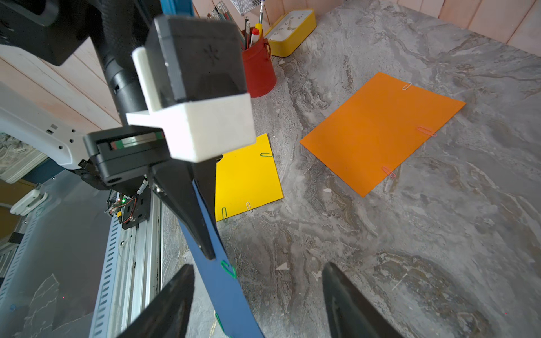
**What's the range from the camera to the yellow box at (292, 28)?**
around 52.7 centimetres

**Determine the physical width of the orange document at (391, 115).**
around 21.4 centimetres

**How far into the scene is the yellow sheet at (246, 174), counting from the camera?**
around 39.2 centimetres

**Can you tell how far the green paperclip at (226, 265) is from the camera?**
around 14.4 centimetres

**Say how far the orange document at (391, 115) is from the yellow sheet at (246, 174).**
around 28.5 centimetres

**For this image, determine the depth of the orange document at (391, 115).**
around 33.5 centimetres

